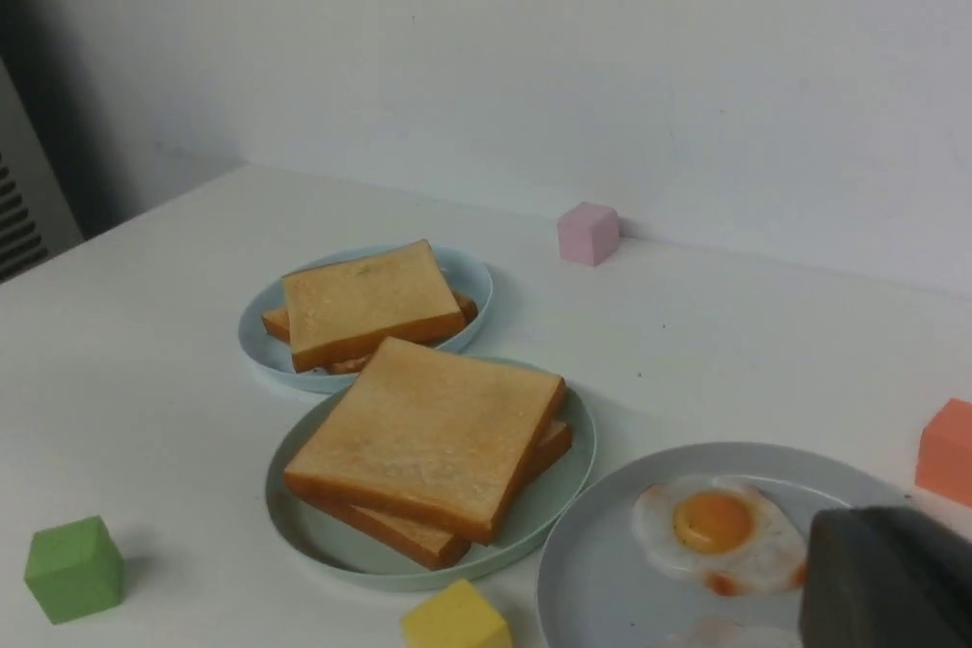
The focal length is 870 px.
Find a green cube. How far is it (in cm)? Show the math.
Location: (73, 568)
Opposite edges: (60, 526), (87, 614)
Apparent size = √((87 − 60)² + (614 − 526)²) = 92 px
Physical size ≈ 4.7 cm
Distance from the camera = focal length × physical size / apparent size = 870 × 4.7 / 92 = 44.4 cm
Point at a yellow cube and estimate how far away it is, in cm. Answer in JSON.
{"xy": [456, 633], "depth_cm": 36.9}
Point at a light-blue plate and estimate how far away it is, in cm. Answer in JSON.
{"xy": [465, 271], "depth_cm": 67.8}
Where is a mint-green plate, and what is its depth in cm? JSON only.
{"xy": [357, 558], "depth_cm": 45.7}
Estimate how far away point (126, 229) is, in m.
0.86
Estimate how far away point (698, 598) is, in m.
0.41
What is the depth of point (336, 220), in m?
0.81
